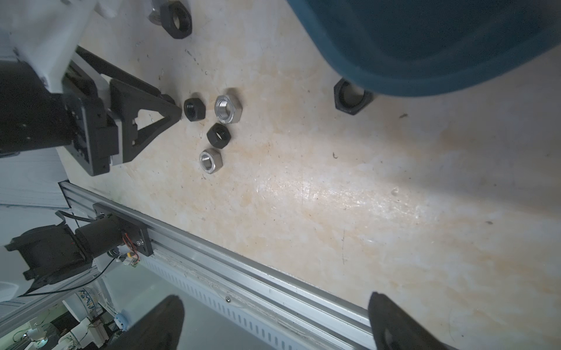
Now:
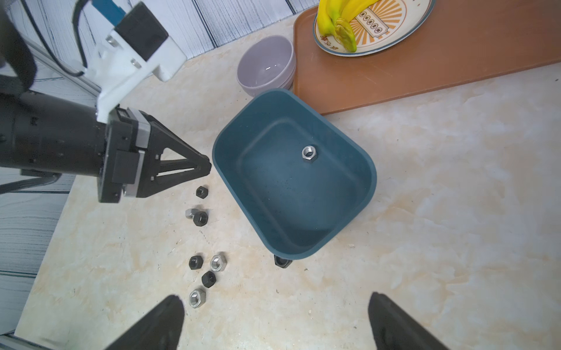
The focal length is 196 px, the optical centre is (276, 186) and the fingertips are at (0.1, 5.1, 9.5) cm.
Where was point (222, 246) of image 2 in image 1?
[229, 76]
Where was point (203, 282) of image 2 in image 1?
[211, 142]
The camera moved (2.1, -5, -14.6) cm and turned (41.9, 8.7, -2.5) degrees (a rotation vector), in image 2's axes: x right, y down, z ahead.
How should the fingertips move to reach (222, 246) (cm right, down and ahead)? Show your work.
In image 1: (229, 76)
Lens distortion: small, but non-square pixels can throw off triangulation
Depth by eye ≈ 33.5 cm
Right of the camera ≈ -9.2 cm
Down from the camera ≈ 9.5 cm
Offset = (right, down, depth) - fingertips = (-9.2, 9.5, 33.5) - (0.1, 5.1, 9.5) = (-9.3, 4.4, 24.0) cm
Would the fingertips close on that exact spot? no
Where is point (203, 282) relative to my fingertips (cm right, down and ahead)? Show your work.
In image 1: (211, 142)
Lens distortion: small
With the camera's turn undone = (211, 142) rotated by (-41.9, -8.7, 2.5) degrees = (163, 294)
Disparity in x = 163 - 203 = -40 px
Pixels from centre = 163 - 276 = -113 px
Depth = (focal length * move right - pixels from centre * move ahead) / disparity = (196 * 2.1 - (-113) * (-14.6)) / (-40) = (411.6 - 1649.8) / (-40) = -1238.2 / (-40) = 31.0 cm
Right of the camera ≈ -11.6 cm
Down from the camera ≈ 14.2 cm
Offset = (right, down, depth) - fingertips = (-11.6, 14.2, 31.0) - (0.1, 5.1, 9.5) = (-11.7, 9.1, 21.5) cm
Would the fingertips close on that exact spot? no
